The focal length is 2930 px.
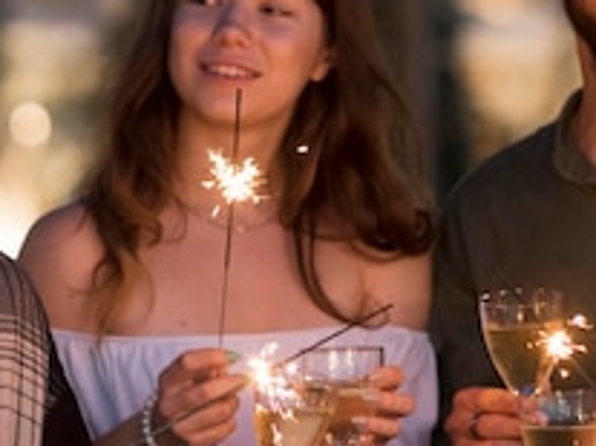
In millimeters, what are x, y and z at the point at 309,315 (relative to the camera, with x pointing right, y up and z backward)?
(18, -143, -4547)

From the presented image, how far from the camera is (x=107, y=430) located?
4.47 metres

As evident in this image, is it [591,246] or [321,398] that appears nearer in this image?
[321,398]

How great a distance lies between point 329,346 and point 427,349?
0.94 ft

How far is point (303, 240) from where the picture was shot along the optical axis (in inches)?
183

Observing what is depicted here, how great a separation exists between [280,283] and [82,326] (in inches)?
12.5

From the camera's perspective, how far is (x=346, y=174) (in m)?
4.72

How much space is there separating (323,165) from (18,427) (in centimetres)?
89

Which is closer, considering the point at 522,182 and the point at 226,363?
the point at 226,363

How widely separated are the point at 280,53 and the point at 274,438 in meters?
0.80

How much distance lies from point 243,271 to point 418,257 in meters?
0.32

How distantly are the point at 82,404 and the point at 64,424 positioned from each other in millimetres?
317

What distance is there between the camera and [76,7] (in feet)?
68.8

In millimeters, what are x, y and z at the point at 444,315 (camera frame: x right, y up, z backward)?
(240, -151, -4787)

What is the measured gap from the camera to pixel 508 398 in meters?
4.24

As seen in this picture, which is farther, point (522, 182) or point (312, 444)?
point (522, 182)

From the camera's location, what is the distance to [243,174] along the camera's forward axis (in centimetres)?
454

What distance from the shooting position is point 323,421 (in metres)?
4.01

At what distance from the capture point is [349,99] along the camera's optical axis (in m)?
4.73

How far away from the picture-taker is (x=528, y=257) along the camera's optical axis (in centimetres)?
480

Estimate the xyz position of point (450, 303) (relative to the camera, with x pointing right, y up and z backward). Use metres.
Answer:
(0.25, -0.13, -4.80)
